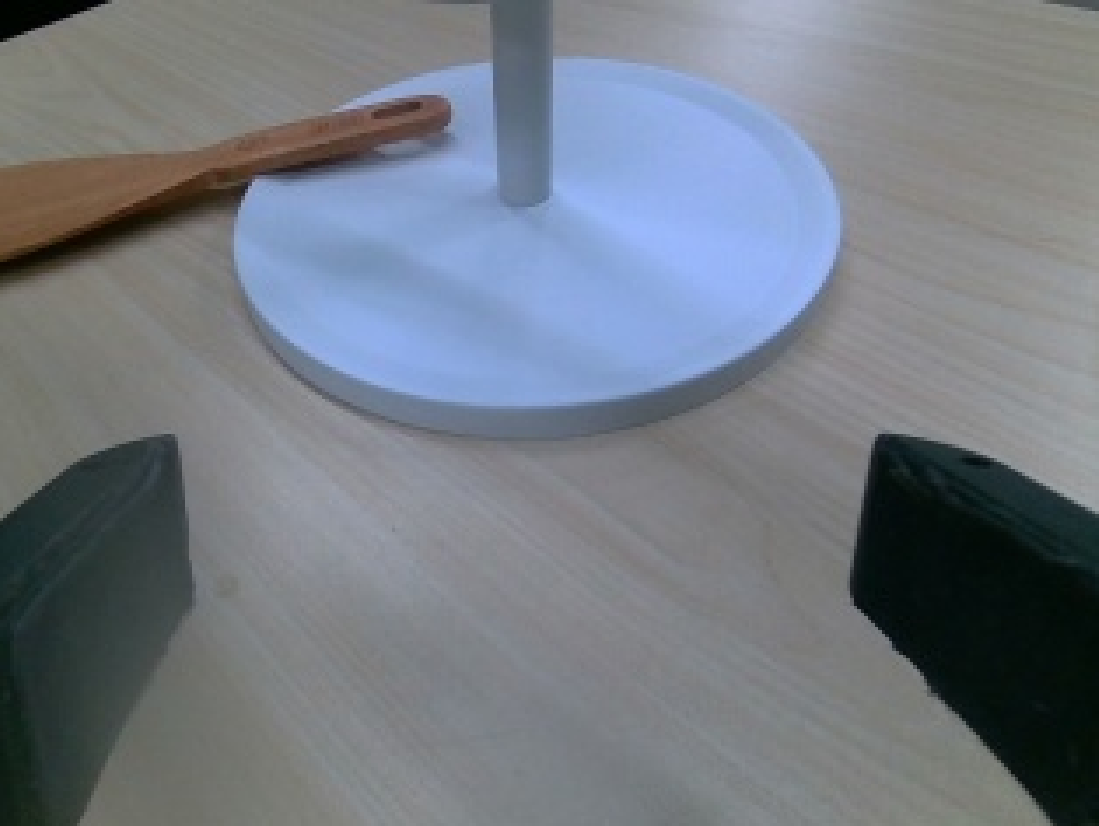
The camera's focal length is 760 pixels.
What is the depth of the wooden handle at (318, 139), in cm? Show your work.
True size ≈ 9.3 cm
Edge pixels: (212, 166), (449, 107)
Apparent size = √((449 - 212)² + (166 - 107)²) = 244 px
Distance from the camera = focal length · true size / apparent size = 760 · 9.3 / 244 = 29.0 cm
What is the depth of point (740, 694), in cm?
15.9
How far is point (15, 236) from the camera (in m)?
0.285
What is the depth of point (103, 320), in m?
0.263
